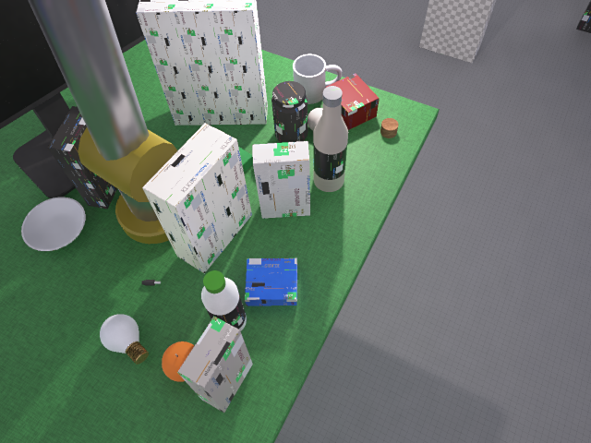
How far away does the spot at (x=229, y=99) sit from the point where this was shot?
100 centimetres
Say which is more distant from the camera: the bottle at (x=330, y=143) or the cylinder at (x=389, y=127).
The cylinder
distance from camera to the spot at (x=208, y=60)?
92 centimetres
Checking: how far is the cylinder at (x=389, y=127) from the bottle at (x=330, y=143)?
22 centimetres
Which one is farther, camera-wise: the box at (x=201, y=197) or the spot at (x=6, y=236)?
The spot at (x=6, y=236)
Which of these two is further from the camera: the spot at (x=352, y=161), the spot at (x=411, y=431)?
The spot at (x=411, y=431)
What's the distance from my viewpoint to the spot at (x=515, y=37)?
253 centimetres
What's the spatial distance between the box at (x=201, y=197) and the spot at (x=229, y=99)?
32 centimetres
